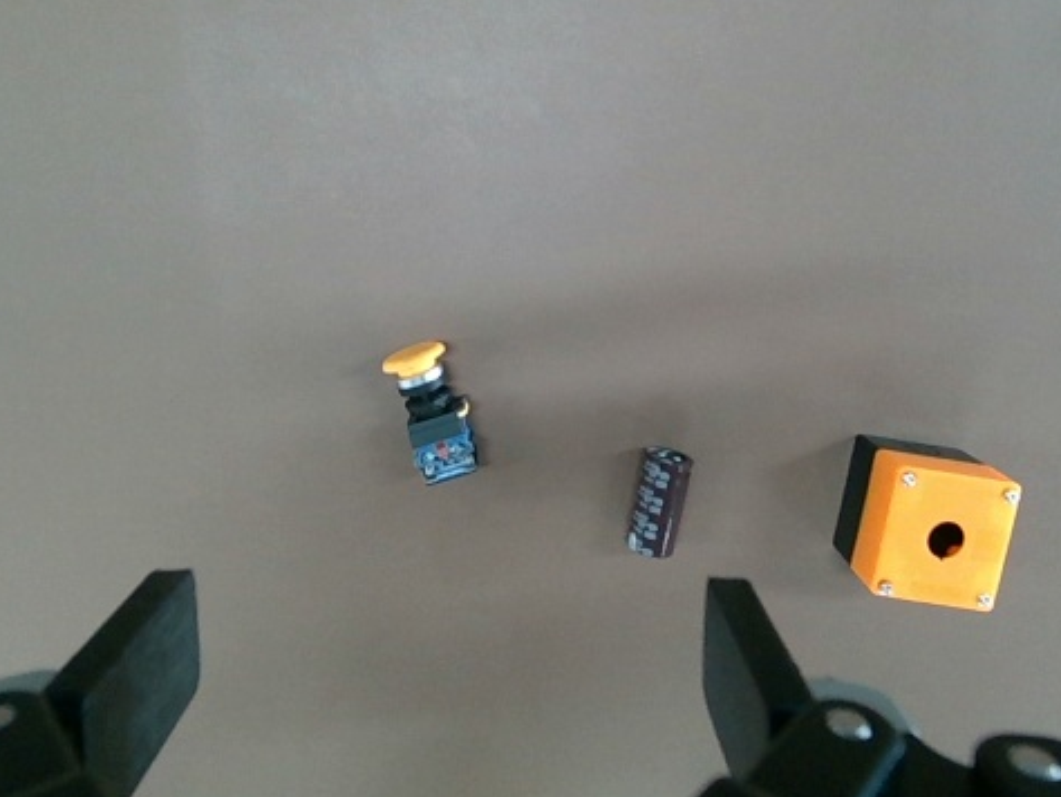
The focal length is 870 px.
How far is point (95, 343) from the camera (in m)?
0.54
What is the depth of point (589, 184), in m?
0.52
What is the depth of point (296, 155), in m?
0.52
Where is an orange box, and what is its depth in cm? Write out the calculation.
Position in the image: (925, 513)
Opposite edges: (910, 599), (942, 448)
Size in pixels = √((942 - 910)² + (599 - 448)²) = 154 px
True size ≈ 9.0 cm
Distance = focal length × true size / size in pixels = 870 × 9.0 / 154 = 50.8 cm
